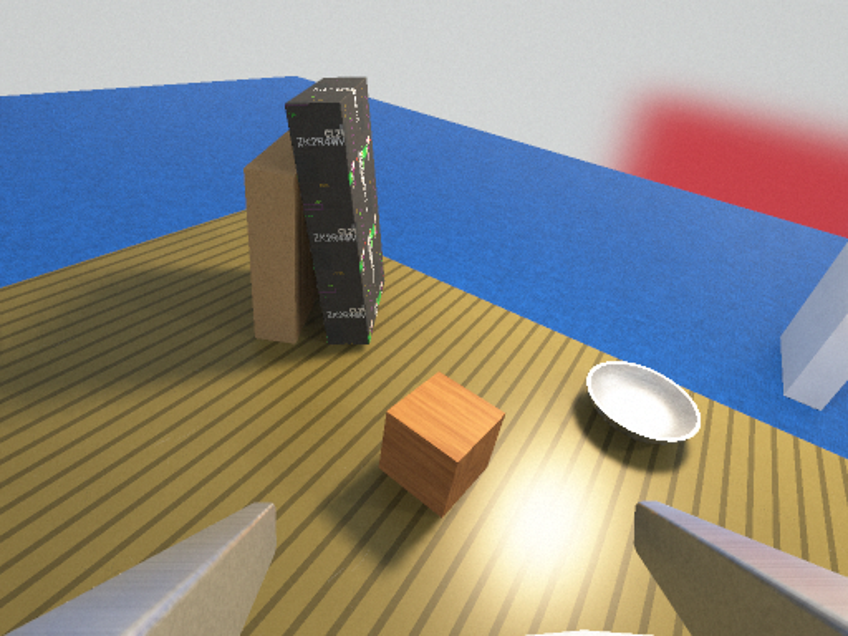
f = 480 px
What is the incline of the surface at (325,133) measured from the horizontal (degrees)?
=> 90 deg.
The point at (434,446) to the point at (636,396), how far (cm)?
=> 24.4cm.
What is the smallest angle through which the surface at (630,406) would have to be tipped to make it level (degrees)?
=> 0 deg.
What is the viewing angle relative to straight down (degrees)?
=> 56 deg.
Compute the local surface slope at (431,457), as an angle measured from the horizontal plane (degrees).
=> 90 deg.
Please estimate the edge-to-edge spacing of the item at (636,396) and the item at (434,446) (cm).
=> 10.9cm.
